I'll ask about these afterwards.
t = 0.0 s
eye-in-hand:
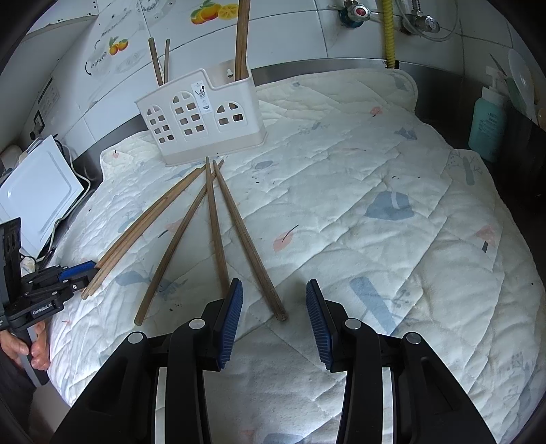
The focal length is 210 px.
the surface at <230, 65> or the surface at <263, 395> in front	the surface at <263, 395>
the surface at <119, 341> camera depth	5.0 inches
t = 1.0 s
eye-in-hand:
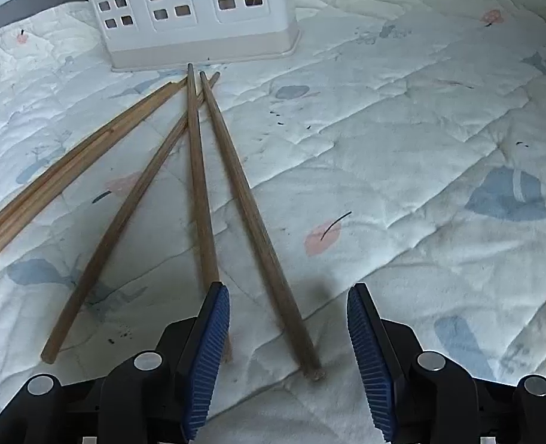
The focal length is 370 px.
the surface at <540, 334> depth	4.4 inches
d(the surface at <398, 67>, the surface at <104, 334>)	10.2 inches
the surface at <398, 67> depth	9.9 inches
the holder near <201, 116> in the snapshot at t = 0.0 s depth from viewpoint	10.3 inches
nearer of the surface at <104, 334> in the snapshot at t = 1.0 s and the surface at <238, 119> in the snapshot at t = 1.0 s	the surface at <104, 334> in the snapshot at t = 1.0 s
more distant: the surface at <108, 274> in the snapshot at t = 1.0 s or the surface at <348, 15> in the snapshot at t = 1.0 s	the surface at <348, 15> in the snapshot at t = 1.0 s
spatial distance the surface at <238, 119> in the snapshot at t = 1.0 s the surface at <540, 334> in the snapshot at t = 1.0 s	8.2 inches
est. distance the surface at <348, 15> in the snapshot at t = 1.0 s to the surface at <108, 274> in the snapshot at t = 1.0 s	12.8 inches
